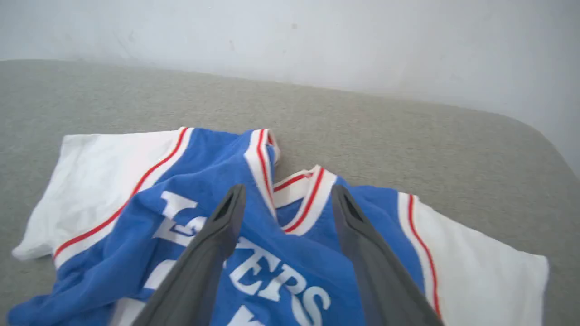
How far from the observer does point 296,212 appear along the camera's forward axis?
20.1cm

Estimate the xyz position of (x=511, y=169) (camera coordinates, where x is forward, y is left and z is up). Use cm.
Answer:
(27.6, -28.7, -1.0)

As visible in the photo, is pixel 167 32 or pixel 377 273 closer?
pixel 377 273

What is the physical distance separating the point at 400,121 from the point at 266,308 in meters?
0.287

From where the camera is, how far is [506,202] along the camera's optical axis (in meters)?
0.238

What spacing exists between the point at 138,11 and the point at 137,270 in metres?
0.483

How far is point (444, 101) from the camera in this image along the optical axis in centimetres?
43.8

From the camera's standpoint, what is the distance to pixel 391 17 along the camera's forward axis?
0.347 meters

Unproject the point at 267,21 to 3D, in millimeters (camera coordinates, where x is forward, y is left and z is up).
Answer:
(391, 37, 246)

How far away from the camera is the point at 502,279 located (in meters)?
0.179

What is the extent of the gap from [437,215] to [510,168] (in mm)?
163

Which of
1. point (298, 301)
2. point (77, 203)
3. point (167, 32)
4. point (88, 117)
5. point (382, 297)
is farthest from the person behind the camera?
point (167, 32)

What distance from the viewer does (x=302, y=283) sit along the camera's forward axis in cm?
15.4

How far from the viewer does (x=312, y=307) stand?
14.8 cm

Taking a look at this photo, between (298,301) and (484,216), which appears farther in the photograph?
(484,216)

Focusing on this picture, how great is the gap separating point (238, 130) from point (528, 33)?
18.15 inches

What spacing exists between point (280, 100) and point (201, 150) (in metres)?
0.147

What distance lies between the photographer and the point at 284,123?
291 millimetres

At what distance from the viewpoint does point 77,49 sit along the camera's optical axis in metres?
0.511

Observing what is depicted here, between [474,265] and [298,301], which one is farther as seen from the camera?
[474,265]

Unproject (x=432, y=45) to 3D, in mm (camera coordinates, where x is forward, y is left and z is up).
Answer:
(366, -241, 193)

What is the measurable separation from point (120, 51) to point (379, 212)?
0.627m

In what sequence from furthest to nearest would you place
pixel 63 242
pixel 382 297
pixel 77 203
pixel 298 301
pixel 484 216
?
pixel 484 216
pixel 77 203
pixel 63 242
pixel 298 301
pixel 382 297
